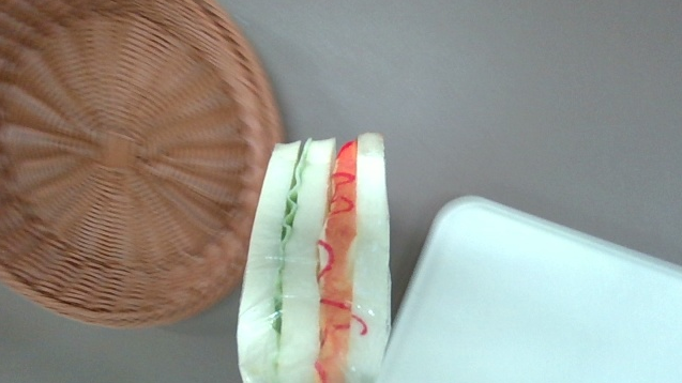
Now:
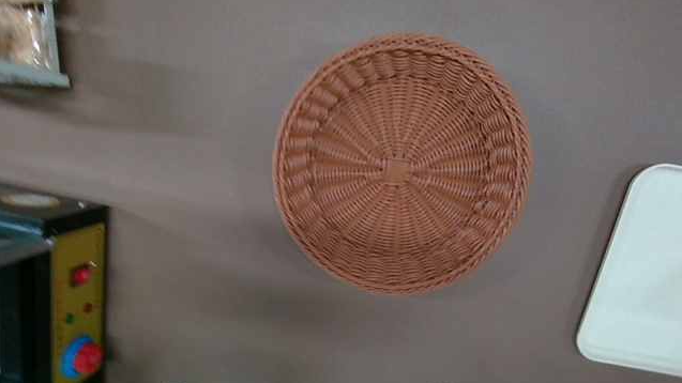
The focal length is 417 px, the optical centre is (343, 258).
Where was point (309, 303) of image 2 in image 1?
[11, 317]
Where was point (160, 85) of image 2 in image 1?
out of view
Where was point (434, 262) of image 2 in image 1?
[163, 287]
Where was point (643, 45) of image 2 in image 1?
[459, 38]
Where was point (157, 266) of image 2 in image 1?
out of view
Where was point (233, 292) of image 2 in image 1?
out of view
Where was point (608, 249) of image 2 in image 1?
[401, 301]
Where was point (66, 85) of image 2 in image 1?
out of view
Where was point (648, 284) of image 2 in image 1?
[448, 351]
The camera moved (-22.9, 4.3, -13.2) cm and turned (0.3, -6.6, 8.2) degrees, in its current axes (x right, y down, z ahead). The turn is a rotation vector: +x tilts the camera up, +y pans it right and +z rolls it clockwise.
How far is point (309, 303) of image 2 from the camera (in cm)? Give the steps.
Match in image 1: (11, 317)
Lens distortion: small
Corrected for the turn = (11, 317) rotated by (-0.3, 6.6, -8.2) degrees = (93, 355)
Shift in x = 93 - 309 = -216 px
Pixels from centre = 93 - 343 = -250 px
Depth = (focal length * move right - pixels from centre * move ahead) / shift = (417 * (-22.9) - (-250) * (-13.2)) / (-216) = (-9549.3 - 3300) / (-216) = -12849.3 / (-216) = 59.5 cm
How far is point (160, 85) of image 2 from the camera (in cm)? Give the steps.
Match in image 1: out of view, so can't triangulate
Estimated depth ~ 52.9 cm
